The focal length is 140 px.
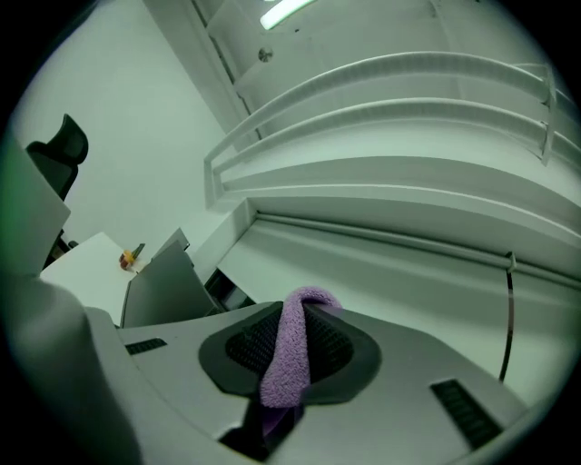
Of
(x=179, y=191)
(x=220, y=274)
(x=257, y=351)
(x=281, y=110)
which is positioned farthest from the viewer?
(x=179, y=191)

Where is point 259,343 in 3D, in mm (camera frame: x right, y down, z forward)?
(-23, 72, 76)

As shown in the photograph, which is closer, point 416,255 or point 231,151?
point 416,255

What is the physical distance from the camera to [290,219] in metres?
1.014

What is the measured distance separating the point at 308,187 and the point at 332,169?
0.192m

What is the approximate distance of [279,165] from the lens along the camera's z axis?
42.96 inches

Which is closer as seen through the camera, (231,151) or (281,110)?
(281,110)

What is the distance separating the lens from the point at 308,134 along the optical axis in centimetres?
69.4

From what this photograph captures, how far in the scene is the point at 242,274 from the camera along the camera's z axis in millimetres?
878

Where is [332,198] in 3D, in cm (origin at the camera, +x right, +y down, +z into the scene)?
(20.6, -19.3, 69.8)

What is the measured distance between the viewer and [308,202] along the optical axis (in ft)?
2.698

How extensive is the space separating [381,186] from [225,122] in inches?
99.98

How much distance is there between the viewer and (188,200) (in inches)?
58.93

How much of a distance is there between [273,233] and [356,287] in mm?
696

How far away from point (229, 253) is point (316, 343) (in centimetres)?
118.1

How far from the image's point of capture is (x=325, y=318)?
7.9 centimetres

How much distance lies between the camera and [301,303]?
10.3cm

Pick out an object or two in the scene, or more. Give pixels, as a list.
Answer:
- purple cloth (289, 364)
